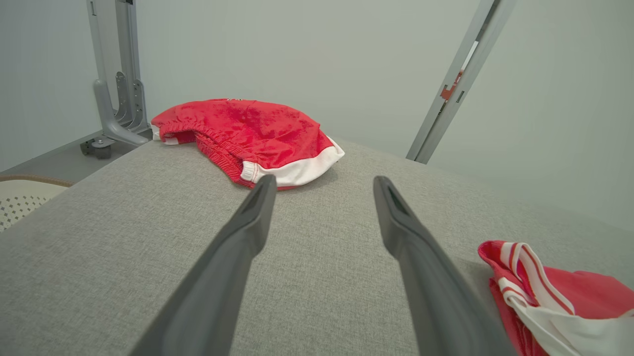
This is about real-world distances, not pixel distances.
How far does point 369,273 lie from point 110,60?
3.364 ft

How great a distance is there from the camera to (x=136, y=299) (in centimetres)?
17.0

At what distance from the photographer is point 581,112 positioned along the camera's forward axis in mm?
656

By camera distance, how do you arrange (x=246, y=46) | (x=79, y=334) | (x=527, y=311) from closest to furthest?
(x=79, y=334) → (x=527, y=311) → (x=246, y=46)

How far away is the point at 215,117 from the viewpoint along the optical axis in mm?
392

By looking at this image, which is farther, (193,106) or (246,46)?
(246,46)

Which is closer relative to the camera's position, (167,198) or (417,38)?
(167,198)

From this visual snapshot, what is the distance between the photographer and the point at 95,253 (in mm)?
188

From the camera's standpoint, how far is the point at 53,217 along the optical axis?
209 mm

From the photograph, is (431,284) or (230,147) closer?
(431,284)

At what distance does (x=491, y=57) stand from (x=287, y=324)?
79.6cm

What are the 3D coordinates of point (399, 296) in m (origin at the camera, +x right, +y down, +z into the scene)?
(0.076, 0.116, 0.220)

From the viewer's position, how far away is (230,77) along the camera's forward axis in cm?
78.1

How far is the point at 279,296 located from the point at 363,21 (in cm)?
69.9

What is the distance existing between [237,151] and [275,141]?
5.4cm

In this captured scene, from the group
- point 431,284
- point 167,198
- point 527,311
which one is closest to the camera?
point 431,284

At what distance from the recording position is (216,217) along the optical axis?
0.246 m

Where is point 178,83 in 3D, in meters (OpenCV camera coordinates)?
(-0.477, -0.302, 0.819)

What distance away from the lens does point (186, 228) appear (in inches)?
9.04

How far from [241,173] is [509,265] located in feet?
0.986

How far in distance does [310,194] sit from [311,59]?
0.546 meters

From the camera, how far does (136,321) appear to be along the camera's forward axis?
0.521 feet

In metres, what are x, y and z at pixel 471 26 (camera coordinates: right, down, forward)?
(0.405, -0.378, 0.615)
